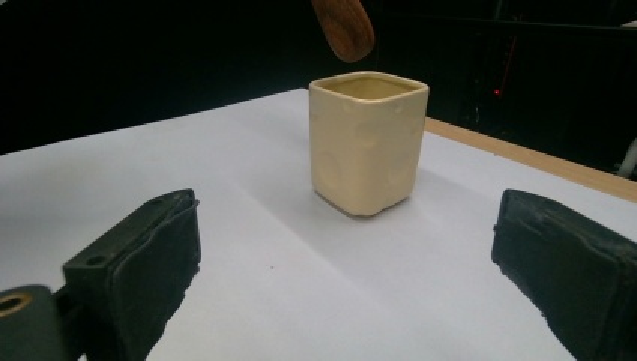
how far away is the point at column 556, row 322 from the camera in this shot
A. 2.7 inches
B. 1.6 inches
A
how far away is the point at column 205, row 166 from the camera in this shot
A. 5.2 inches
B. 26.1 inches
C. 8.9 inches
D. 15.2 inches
D
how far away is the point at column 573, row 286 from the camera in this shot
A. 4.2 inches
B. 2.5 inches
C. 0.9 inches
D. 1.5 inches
B
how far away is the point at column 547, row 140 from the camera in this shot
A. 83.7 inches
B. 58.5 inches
B
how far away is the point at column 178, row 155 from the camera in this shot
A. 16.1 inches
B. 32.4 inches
A
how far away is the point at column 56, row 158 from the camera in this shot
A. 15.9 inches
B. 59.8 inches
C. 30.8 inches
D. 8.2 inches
A
